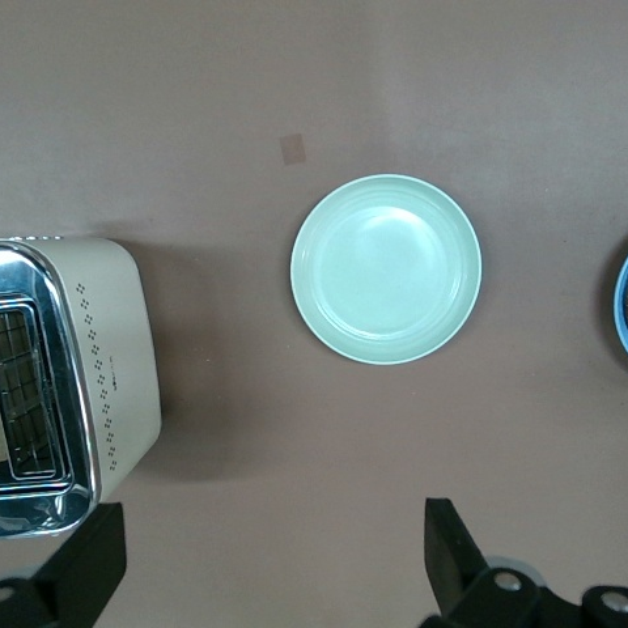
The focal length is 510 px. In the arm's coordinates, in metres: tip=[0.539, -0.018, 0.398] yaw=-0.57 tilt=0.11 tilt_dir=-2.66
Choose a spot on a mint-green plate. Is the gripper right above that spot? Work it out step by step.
Mint-green plate: at (386, 255)
Where the gripper would land: (320, 311)
Gap right in the image: about 0.073 m
Gap up in the image: about 0.059 m
Image right, in the arm's axes = (cos(yaw), sin(yaw)) = (cos(-0.57), sin(-0.57)) = (0.842, -0.540)
Image up, in the arm's axes = (-sin(yaw), cos(yaw)) = (0.540, 0.842)
Move = gap right * image right + gap up * image up = 0.073 * (0.842, -0.540) + 0.059 * (0.540, 0.842) = (0.093, 0.010) m
Goal = tip + move = (0.539, -0.018) + (0.093, 0.010) = (0.632, -0.008) m
Distance to move = sqrt(0.093^2 + 0.010^2) = 0.094 m
Lined up (within 0.02 m)? 0.094 >= 0.02, so no
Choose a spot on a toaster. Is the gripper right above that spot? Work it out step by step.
Toaster: at (46, 306)
Where the gripper would land: (320, 311)
Gap right in the image: about -0.203 m
Gap up in the image: about 0.035 m
Image right, in the arm's axes = (cos(yaw), sin(yaw)) = (cos(-0.57), sin(-0.57)) = (0.842, -0.540)
Image up, in the arm's axes = (-sin(yaw), cos(yaw)) = (0.540, 0.842)
Move = gap right * image right + gap up * image up = -0.203 * (0.842, -0.540) + 0.035 * (0.540, 0.842) = (-0.152, 0.139) m
Goal = tip + move = (0.539, -0.018) + (-0.152, 0.139) = (0.387, 0.121) m
Distance to move = sqrt((-0.152)^2 + 0.139^2) = 0.206 m
Lined up (within 0.02 m)? 0.206 >= 0.02, so no
